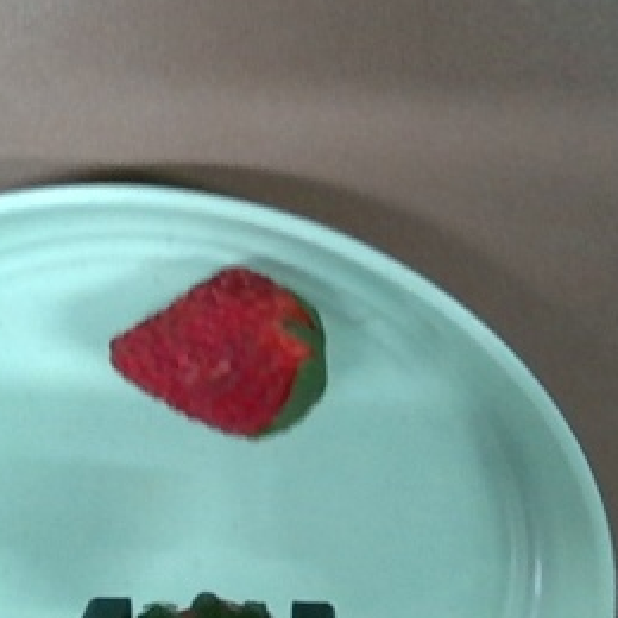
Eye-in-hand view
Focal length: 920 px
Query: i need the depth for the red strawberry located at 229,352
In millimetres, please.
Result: Around 164 millimetres
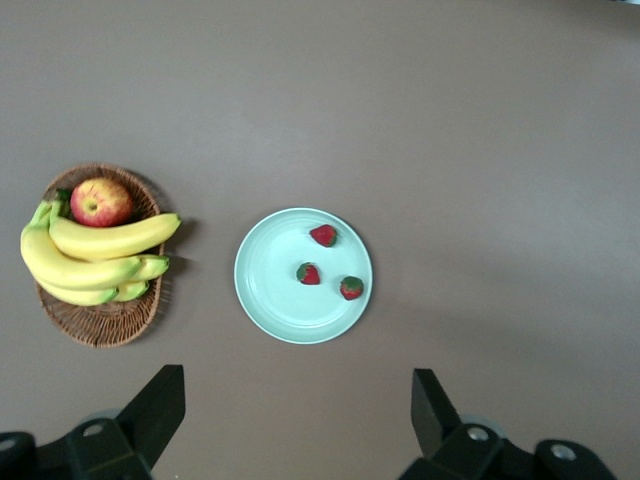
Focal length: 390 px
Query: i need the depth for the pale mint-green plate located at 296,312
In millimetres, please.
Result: Around 581 millimetres
